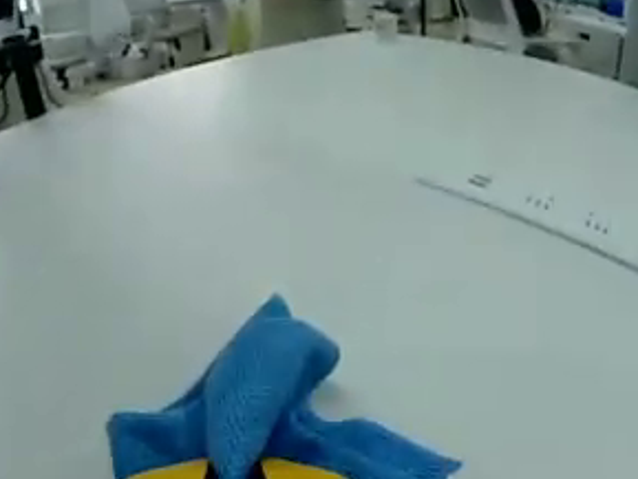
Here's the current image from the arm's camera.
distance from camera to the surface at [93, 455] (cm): 12.9
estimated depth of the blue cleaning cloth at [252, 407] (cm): 11.4
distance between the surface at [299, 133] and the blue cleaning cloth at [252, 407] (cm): 29.7
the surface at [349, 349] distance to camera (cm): 17.6
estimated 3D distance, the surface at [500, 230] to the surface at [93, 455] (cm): 22.7
